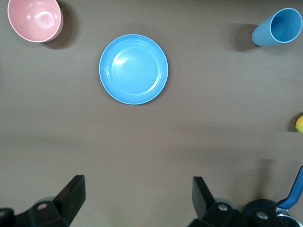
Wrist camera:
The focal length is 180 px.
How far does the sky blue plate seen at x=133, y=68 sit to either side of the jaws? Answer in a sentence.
The lateral shift required before the jaws line up with the sky blue plate seen at x=133, y=68 is 4.2 centimeters to the left.

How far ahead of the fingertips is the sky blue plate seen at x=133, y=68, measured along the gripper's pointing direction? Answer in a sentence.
Depth-wise, along the approach, the sky blue plate seen at x=133, y=68 lies in front of the fingers by 40.0 centimeters.

